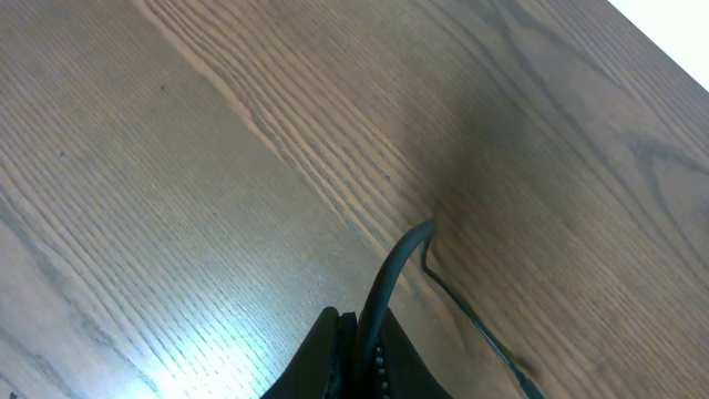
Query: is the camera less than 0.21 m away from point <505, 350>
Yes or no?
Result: no
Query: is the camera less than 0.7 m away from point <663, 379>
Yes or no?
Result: yes
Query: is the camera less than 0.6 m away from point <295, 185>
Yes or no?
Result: yes
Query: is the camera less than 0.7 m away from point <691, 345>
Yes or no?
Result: yes
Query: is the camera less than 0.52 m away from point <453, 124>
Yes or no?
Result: yes
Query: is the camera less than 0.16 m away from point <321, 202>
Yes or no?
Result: no
